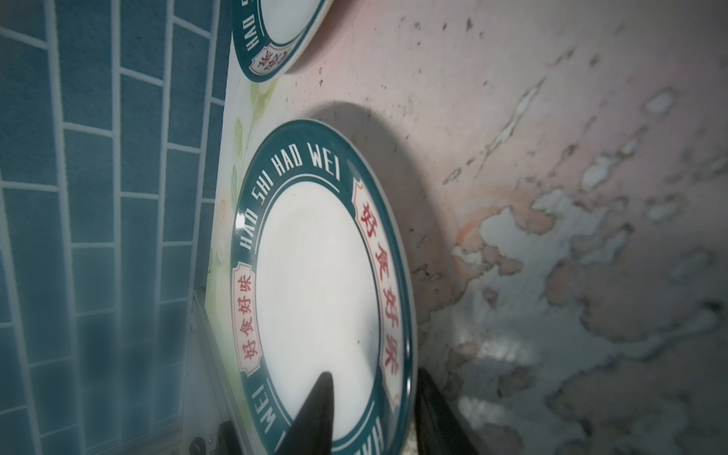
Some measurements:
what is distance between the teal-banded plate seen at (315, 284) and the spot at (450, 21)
0.12 meters
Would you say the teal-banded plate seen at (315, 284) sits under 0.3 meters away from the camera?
yes
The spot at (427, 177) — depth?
0.09 meters
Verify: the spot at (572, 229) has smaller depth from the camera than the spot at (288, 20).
yes
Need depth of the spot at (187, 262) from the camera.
0.38 meters
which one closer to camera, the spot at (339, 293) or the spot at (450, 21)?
the spot at (450, 21)
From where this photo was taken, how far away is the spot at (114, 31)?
0.25 meters
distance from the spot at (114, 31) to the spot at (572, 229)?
0.40 meters
